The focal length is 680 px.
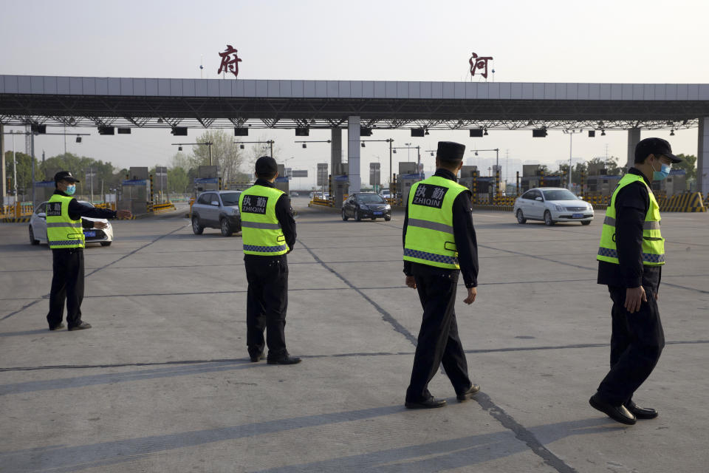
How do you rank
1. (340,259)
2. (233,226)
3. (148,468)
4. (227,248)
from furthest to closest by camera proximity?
(233,226), (227,248), (340,259), (148,468)

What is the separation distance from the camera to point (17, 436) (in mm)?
4348

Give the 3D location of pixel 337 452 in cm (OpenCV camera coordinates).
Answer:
(-10, 129, 404)

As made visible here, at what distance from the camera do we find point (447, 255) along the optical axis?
474cm

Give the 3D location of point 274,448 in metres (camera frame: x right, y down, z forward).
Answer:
(-0.49, 1.29, 4.11)

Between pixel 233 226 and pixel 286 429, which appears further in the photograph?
pixel 233 226

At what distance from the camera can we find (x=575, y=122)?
5219 cm

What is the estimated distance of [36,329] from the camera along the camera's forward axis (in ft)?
25.7

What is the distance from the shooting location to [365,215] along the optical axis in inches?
1293

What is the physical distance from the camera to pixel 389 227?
2797cm

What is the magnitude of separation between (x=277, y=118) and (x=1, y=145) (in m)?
20.5

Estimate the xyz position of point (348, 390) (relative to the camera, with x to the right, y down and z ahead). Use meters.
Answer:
(-0.05, 1.20, 5.29)

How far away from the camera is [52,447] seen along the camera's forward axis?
4.16m

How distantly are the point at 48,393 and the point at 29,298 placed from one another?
5.50 metres

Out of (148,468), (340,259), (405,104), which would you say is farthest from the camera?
(405,104)

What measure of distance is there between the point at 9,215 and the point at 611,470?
47208 mm

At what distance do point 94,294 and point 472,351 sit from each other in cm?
649

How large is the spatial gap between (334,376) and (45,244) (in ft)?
58.0

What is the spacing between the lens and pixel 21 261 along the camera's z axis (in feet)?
52.2

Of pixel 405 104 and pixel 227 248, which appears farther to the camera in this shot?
pixel 405 104

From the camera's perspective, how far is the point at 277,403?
5.00 meters

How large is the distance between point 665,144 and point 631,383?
1.57 meters
